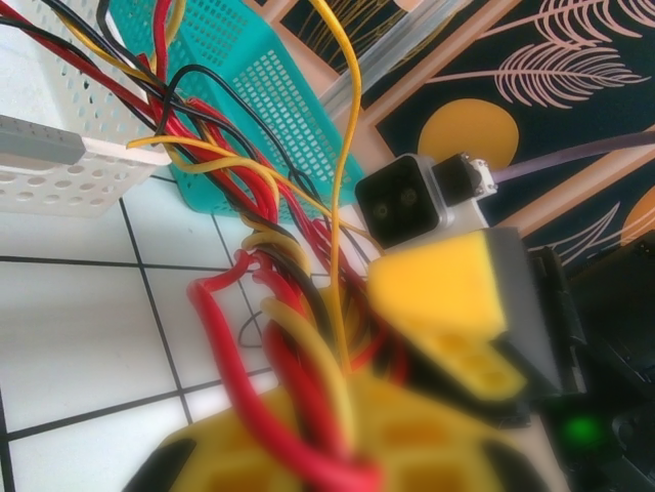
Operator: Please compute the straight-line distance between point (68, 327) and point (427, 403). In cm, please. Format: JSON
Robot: {"estimate_cm": 23.6}
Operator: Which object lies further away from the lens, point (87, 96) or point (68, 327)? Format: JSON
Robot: {"estimate": "point (87, 96)"}
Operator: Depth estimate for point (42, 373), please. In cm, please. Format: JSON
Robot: {"estimate_cm": 21.4}
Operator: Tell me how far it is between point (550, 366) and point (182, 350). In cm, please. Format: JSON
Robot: {"estimate_cm": 24.4}
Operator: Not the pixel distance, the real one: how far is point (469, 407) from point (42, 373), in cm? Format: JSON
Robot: {"estimate_cm": 21.5}
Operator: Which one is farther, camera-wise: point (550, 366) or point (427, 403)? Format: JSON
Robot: {"estimate": "point (550, 366)"}
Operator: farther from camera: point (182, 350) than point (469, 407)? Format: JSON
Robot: {"estimate": true}
